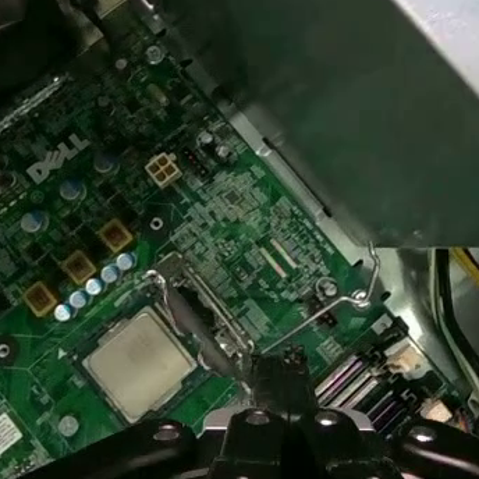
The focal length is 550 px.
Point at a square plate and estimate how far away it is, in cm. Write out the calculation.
Location: (139, 361)
Endpoints: (110, 329), (168, 400)
Size in the image = sqrt((168 - 110)^2 + (400 - 329)^2) = 92 px
Real size: about 3.5 cm
Depth = focal length * real size / size in the image = 550 * 3.5 / 92 = 20.9 cm
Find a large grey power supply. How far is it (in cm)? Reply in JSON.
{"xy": [429, 29], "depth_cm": 9.2}
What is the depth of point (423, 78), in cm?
10.1
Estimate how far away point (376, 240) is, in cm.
20.5
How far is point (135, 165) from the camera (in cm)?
22.4
